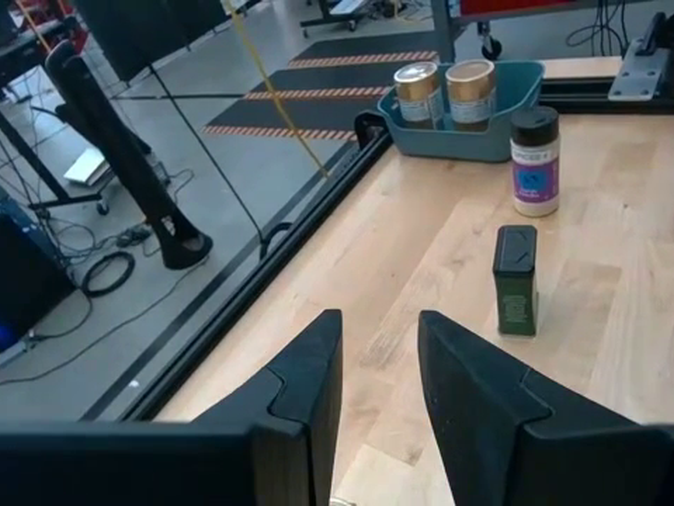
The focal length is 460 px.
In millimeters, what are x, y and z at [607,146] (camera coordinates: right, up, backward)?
(331, 130, -555)

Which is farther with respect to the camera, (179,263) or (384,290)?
(179,263)

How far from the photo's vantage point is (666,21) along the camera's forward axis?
1.716 feet

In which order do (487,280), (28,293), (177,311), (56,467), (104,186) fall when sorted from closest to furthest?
(56,467), (487,280), (177,311), (28,293), (104,186)

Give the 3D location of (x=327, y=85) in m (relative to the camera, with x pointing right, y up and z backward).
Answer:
(-0.064, 1.185, -3.218)

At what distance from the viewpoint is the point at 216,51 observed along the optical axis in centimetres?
476.2

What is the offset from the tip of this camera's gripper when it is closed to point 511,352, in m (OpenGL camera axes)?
(0.140, -0.065, -0.278)

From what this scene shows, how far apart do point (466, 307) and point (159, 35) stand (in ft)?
17.23

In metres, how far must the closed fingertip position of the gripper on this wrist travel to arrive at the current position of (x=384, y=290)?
0.38

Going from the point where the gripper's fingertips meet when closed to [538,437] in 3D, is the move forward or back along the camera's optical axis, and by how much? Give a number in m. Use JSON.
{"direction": "back", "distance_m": 0.055}

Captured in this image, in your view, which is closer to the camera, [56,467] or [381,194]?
[56,467]

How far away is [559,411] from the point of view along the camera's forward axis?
6.0cm

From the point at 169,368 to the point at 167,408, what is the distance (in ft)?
0.13

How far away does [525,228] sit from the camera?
1.238 ft

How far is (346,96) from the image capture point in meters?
2.98

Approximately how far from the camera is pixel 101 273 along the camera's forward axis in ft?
7.52

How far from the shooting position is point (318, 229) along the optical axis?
59.9 cm

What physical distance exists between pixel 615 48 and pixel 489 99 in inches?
91.56

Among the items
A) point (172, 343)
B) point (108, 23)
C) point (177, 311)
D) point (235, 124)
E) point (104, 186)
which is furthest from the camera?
point (108, 23)

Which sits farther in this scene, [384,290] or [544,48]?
[544,48]

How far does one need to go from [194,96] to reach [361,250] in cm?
384.0

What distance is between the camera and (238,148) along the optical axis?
9.516ft

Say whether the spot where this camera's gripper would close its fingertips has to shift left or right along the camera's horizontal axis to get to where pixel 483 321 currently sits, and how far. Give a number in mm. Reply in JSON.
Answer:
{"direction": "right", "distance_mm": 126}

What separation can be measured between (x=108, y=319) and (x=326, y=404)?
2.18 metres

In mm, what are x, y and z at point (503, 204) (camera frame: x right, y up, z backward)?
(195, 57, -532)

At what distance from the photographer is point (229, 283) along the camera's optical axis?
6.367ft

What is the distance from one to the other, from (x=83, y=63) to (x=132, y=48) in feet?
11.40
